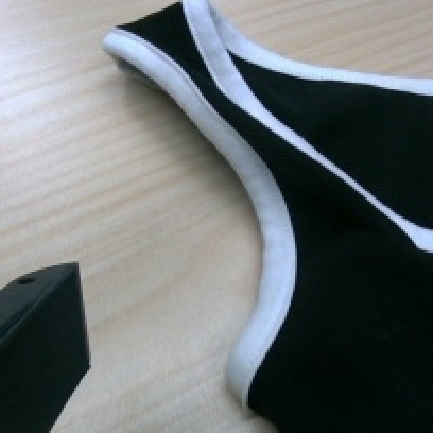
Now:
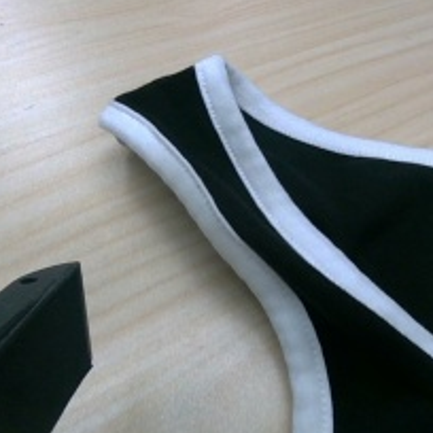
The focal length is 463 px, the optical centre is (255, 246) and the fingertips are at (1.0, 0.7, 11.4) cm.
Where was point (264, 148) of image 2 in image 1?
[241, 72]
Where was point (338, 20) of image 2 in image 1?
out of view
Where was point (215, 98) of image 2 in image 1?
[198, 26]
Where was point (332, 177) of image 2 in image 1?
[298, 93]
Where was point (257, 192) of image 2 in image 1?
[236, 99]
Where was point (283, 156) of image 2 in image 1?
[258, 78]
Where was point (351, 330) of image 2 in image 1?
[316, 189]
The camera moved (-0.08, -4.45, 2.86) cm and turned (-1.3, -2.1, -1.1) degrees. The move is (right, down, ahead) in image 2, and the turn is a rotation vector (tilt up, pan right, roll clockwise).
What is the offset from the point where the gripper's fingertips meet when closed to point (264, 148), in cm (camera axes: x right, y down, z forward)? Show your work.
In image 1: (241, 72)
Lens distortion: small
With the camera's turn undone = (241, 72) rotated by (1.3, 2.1, 1.1) degrees = (261, 60)
Parallax in y = 60 - 148 = -88 px
Pixels from centre = 60 - 246 = -186 px
Depth = (focal length * move down - pixels from centre * move ahead) / parallax = (463 * (-4.45) - (-186) * 2.86) / (-88) = (-2060.35 - (-531.96)) / (-88) = -1528.39 / (-88) = 17.4 cm
Right of the camera = (x - centre x) * depth / focal length = (264 - 255) * 17.4 / 463 = 0.3 cm
Down from the camera = (y - centre y) * depth / focal length = (148 - 246) * 17.4 / 463 = -3.7 cm
From the fingertips = (right, down, depth) - fingertips = (0.3, -3.7, 17.4) - (1.0, 0.7, 11.4) = (-0.7, -4.4, 6.0) cm
Between the fingers? no
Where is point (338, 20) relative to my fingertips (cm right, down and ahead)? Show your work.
In image 1: out of view, so can't triangulate
Estimated depth ≈ 23.4 cm
Right of the camera ≈ 4.3 cm
Down from the camera ≈ -11.6 cm
From the fingertips = (right, down, depth) - fingertips = (4.3, -11.6, 23.4) - (1.0, 0.7, 11.4) = (3.3, -12.3, 12.0) cm
Between the fingers? no
